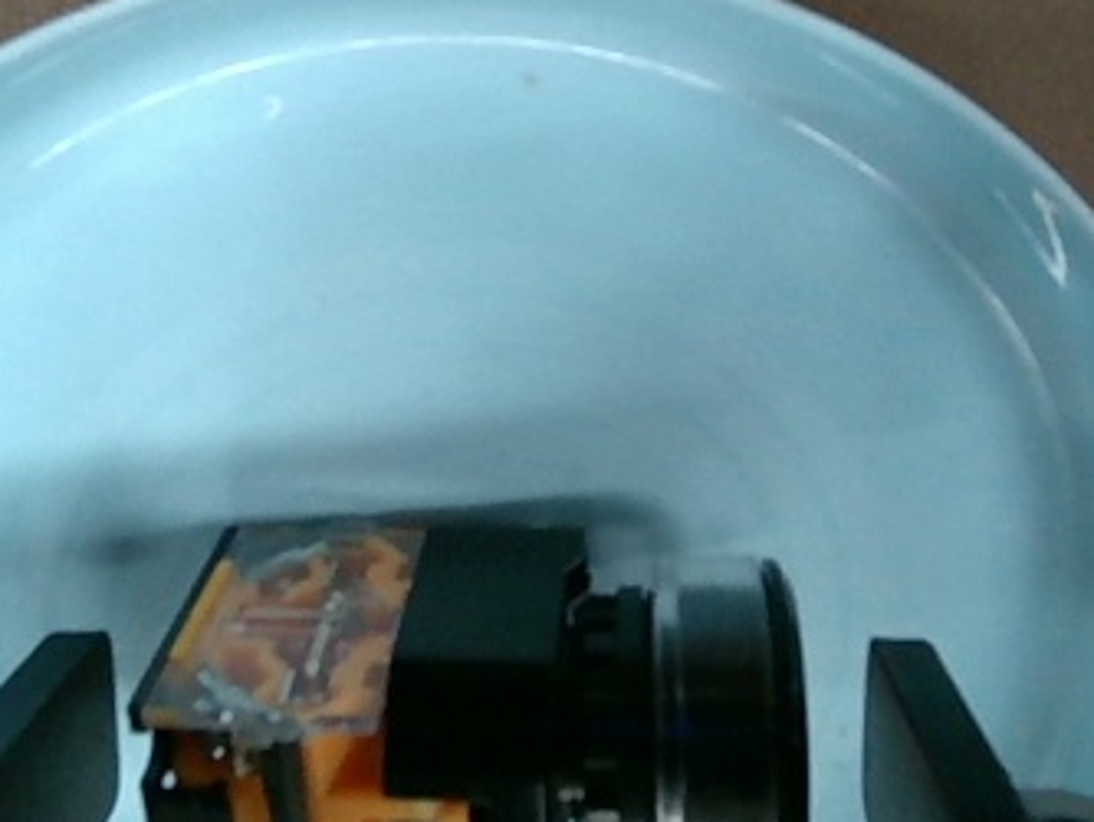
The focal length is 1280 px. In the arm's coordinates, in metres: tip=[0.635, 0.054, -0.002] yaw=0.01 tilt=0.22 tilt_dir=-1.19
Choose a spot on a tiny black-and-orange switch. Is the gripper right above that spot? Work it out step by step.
Tiny black-and-orange switch: at (461, 741)
Spot straight below the gripper: (488, 691)
Gap right in the image ≈ -0.003 m
Gap up in the image ≈ 0.022 m (as if seen from straight overhead; perspective puts the point's pixel below the landing spot)
Image right, in the arm's axes = (cos(yaw), sin(yaw)) = (cos(0.01), sin(0.01)) = (1.000, 0.010)
Image up, in the arm's axes = (-sin(yaw), cos(yaw)) = (-0.010, 1.000)
Move = gap right × image right + gap up × image up = -0.003 × (1.000, 0.010) + 0.022 × (-0.010, 1.000) = (-0.003, 0.022) m
New position = tip + move = (0.635, 0.054) + (-0.003, 0.022) = (0.632, 0.076) m
Length of the move = √((-0.003)² + 0.022²) = 0.022 m
Lined up (within 0.02 m)? 0.022 ≥ 0.02, so no
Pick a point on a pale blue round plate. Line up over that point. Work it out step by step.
Pale blue round plate: at (494, 179)
Spot straight below the gripper: (488, 691)
Gap right in the image ≈ 0.003 m
Gap up in the image ≈ 0.071 m
Image right, in the arm's axes = (cos(yaw), sin(yaw)) = (cos(0.01), sin(0.01)) = (1.000, 0.010)
Image up, in the arm's axes = (-sin(yaw), cos(yaw)) = (-0.010, 1.000)
Move = gap right × image right + gap up × image up = 0.003 × (1.000, 0.010) + 0.071 × (-0.010, 1.000) = (0.002, 0.071) m
New position = tip + move = (0.635, 0.054) + (0.002, 0.071) = (0.637, 0.125) m
Length of the move = √(0.002² + 0.071²) = 0.071 m
Lined up before moving (within 0.02 m)? 0.071 ≥ 0.02, so no
